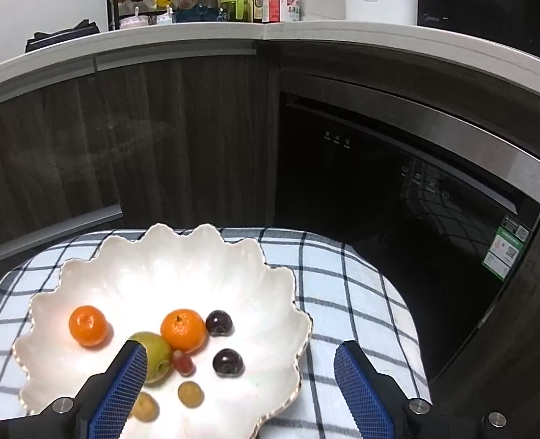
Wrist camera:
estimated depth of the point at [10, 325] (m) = 0.27
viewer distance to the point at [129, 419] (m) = 0.21
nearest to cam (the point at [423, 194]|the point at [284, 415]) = point at [284, 415]
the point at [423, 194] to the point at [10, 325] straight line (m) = 0.63
